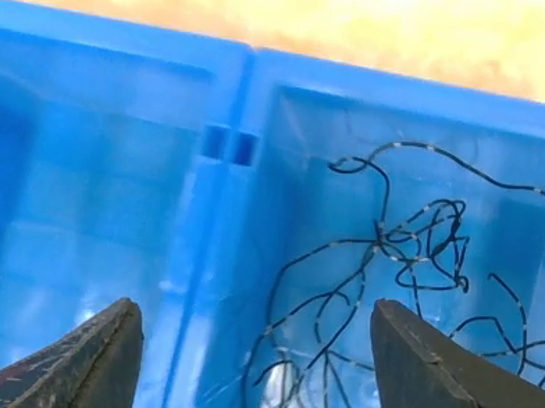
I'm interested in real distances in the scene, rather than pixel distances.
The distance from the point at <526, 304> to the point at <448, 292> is 3.6 centimetres.
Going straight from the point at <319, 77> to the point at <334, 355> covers 15.1 centimetres.
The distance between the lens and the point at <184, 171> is 32.4 centimetres.
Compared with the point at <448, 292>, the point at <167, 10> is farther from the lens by 4.5 centimetres.
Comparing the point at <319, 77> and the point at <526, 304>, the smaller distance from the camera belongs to the point at <319, 77>.
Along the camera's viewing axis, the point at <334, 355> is 29.9 centimetres out.
